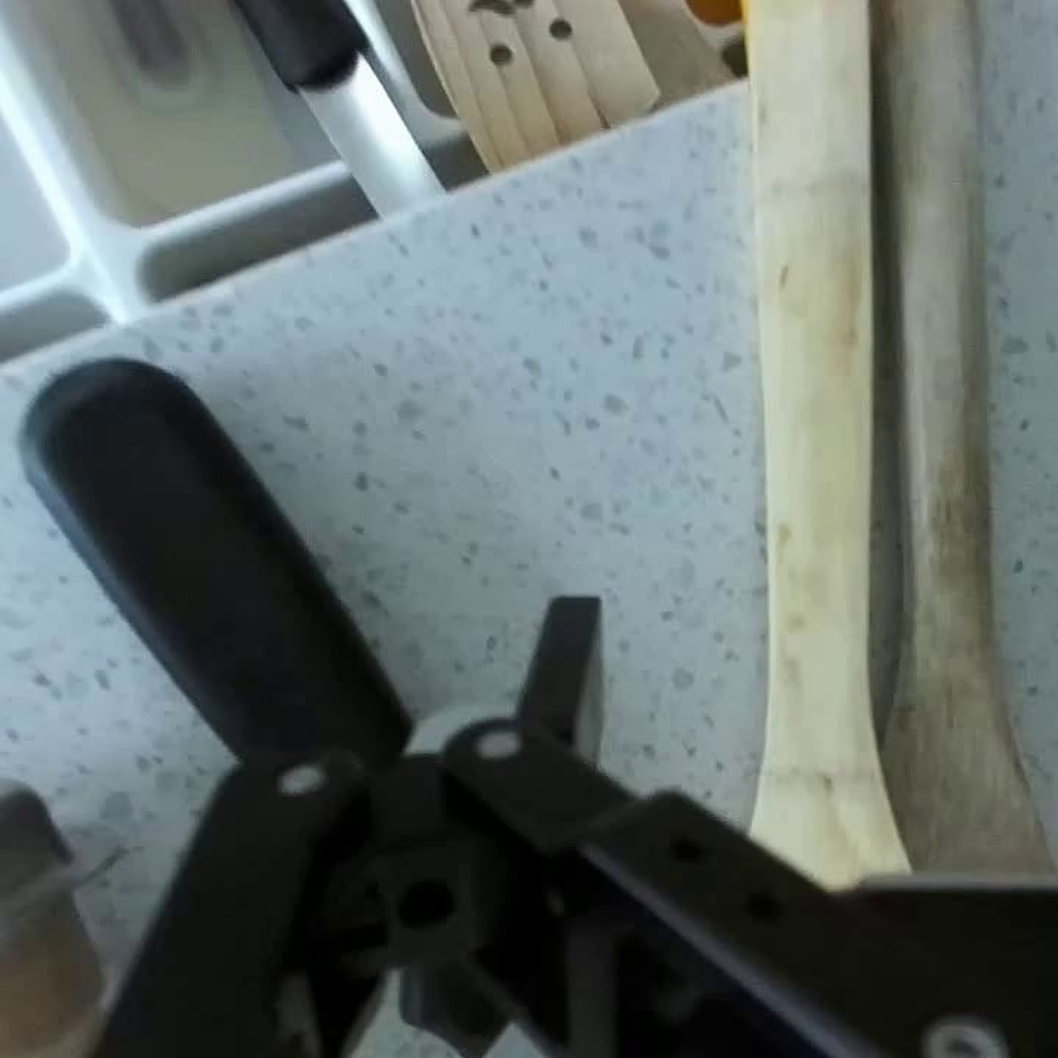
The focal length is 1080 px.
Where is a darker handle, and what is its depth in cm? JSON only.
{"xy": [143, 479], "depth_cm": 17.1}
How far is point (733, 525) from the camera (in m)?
0.22
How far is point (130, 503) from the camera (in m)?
0.17
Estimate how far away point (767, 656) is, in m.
0.22
